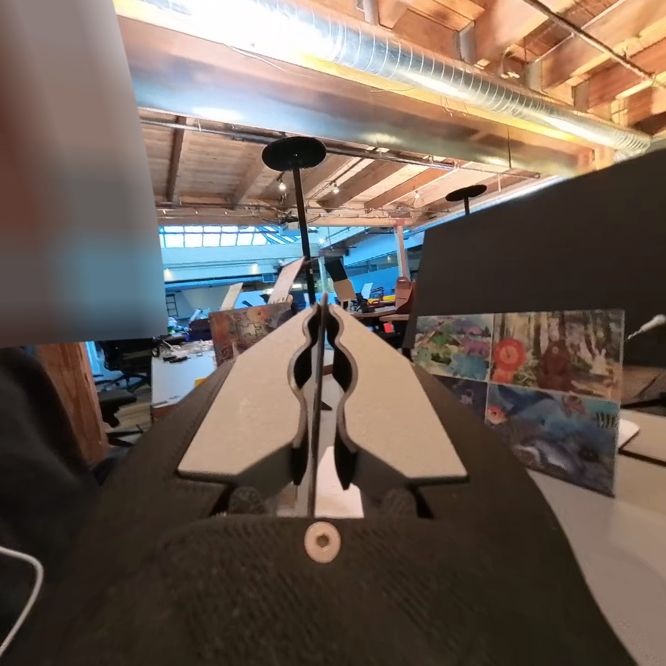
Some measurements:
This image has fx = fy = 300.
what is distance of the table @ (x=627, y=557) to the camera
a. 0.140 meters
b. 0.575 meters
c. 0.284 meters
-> c. 0.284 meters
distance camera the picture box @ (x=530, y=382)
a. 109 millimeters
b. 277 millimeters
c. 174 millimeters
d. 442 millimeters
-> d. 442 millimeters
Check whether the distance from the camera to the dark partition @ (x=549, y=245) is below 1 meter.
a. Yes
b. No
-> a. Yes
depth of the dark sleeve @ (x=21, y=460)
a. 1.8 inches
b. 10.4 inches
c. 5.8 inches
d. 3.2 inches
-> b. 10.4 inches
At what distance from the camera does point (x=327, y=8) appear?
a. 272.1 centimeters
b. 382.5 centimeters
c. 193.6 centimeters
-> c. 193.6 centimeters
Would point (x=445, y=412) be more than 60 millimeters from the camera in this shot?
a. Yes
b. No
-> a. Yes
